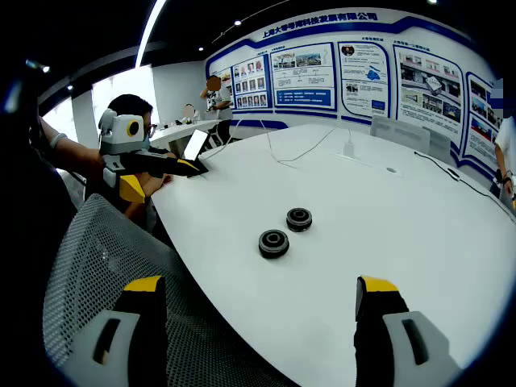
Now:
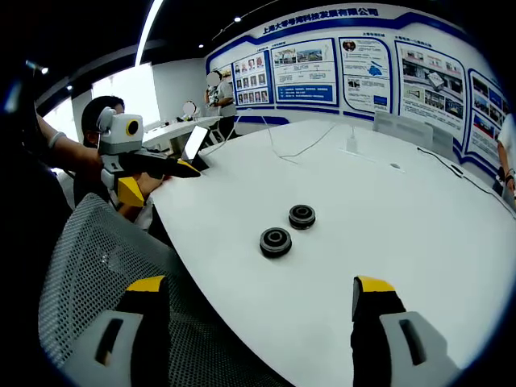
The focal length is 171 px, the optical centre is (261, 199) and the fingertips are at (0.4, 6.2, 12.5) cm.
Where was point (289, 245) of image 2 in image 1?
[286, 246]
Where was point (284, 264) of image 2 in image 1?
[282, 265]
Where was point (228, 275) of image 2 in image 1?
[228, 275]
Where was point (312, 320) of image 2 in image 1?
[310, 318]
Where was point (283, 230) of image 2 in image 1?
[281, 232]
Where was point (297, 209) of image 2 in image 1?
[295, 212]
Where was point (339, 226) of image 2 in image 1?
[335, 228]
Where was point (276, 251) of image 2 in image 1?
[274, 252]
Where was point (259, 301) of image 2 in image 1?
[258, 299]
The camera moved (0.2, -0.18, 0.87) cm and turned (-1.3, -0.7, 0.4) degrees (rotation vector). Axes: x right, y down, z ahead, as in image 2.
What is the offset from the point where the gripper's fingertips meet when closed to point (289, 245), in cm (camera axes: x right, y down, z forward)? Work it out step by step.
Match in image 1: (286, 246)
Lens distortion: small
Corrected for the turn = (286, 246) rotated by (1.3, 0.7, -0.4) degrees = (288, 242)
Shift in y = 242 - 245 = -3 px, too small to triangulate
Depth by eye ≈ 21.5 cm
Right of the camera ≈ 3.7 cm
Down from the camera ≈ 6.0 cm
Offset = (right, down, depth) - fingertips = (3.7, 6.0, 21.5) - (0.4, 6.2, 12.5) = (3.3, -0.2, 9.0) cm
Between the fingers? no
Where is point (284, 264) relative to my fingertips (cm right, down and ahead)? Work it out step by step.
Match in image 1: (282, 265)
Lens distortion: small
Corrected for the turn = (282, 265) rotated by (1.3, 0.7, -0.4) degrees = (284, 261)
Shift in y = 261 - 264 = -3 px, too small to triangulate
Depth by eye ≈ 20.7 cm
Right of the camera ≈ 3.0 cm
Down from the camera ≈ 8.4 cm
Offset = (right, down, depth) - fingertips = (3.0, 8.4, 20.7) - (0.4, 6.2, 12.5) = (2.6, 2.2, 8.2) cm
Between the fingers? no
